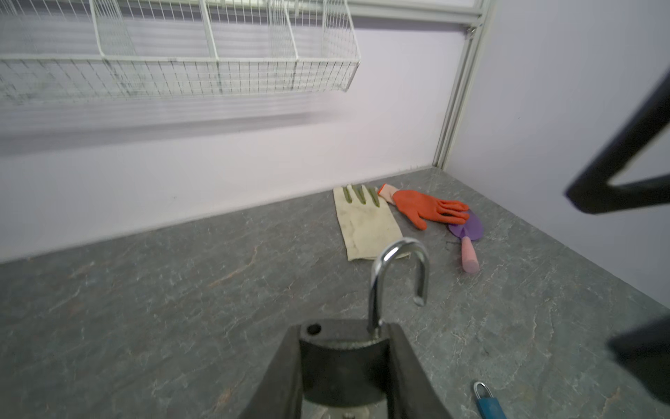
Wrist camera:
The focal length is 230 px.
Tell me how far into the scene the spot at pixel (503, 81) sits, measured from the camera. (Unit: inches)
24
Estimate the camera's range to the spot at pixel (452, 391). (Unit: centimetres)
29
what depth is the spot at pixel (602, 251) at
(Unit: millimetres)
484
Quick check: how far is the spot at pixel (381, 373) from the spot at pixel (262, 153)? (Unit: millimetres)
551
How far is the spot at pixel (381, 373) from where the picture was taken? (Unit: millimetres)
83
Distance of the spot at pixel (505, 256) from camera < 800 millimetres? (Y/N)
Y
